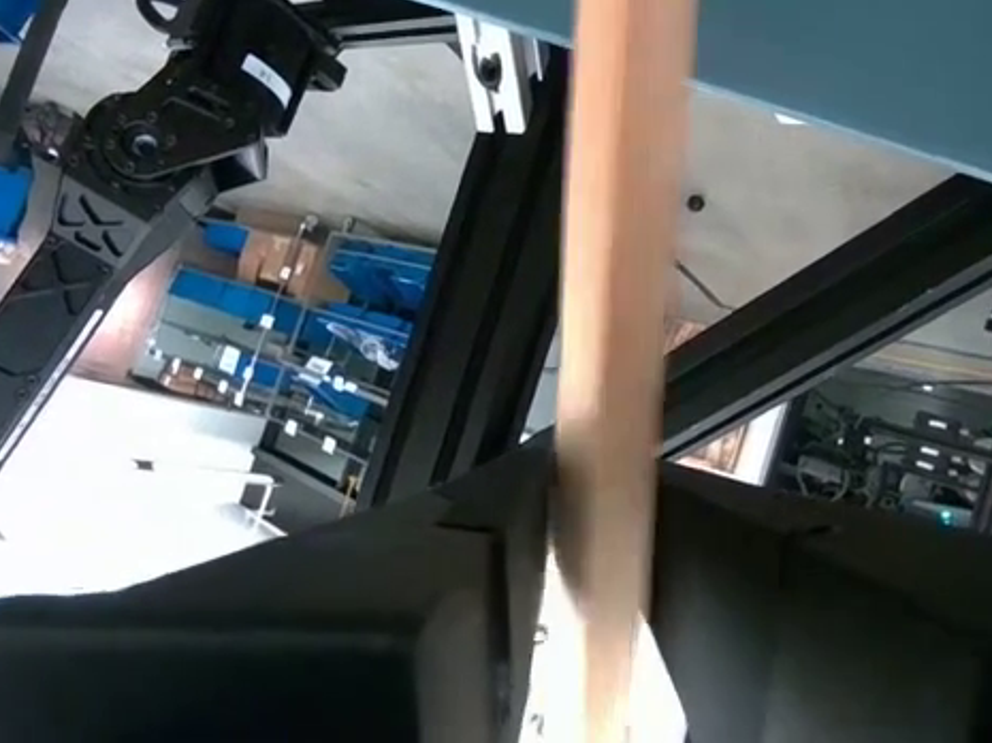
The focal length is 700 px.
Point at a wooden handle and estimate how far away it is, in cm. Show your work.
Location: (615, 295)
Opposite edges: (561, 353), (661, 360)
Size in the image = sqrt((661 - 561)^2 + (360 - 353)^2) = 100 px
Actual size: about 1.3 cm
Depth = focal length * actual size / size in the image = 700 * 1.3 / 100 = 9.1 cm
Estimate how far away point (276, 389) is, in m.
5.62
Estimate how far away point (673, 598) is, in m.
0.09
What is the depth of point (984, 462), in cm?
134.3
